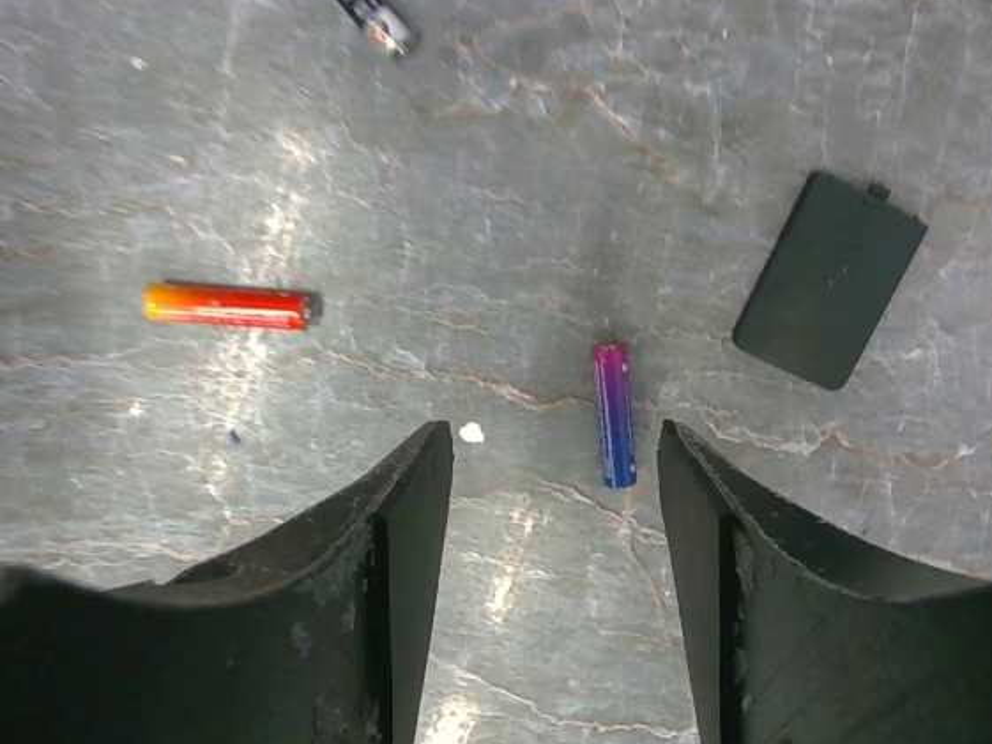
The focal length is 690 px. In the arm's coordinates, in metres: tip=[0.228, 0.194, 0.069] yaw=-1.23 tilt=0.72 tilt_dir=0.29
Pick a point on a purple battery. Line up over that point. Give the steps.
Purple battery: pixel (614, 416)
Going straight down, the gripper lands at: (544, 384)
Gap right in the image ~ 0.019 m
Gap up in the image ~ -0.008 m
Image right, in the arm's axes = (cos(yaw), sin(yaw)) = (cos(-1.23), sin(-1.23)) = (0.334, -0.942)
Image up, in the arm's axes = (-sin(yaw), cos(yaw)) = (0.942, 0.334)
Move = gap right * image right + gap up * image up = 0.019 * (0.334, -0.942) + (-0.008) * (0.942, 0.334) = (-0.001, -0.021) m
New position = tip + move = (0.228, 0.194) + (-0.001, -0.021) = (0.227, 0.173) m
Distance to move = sqrt((-0.001)**2 + (-0.021)**2) = 0.021 m
Lined up to begin with (within 0.02 m)? 0.021 >= 0.02, so no
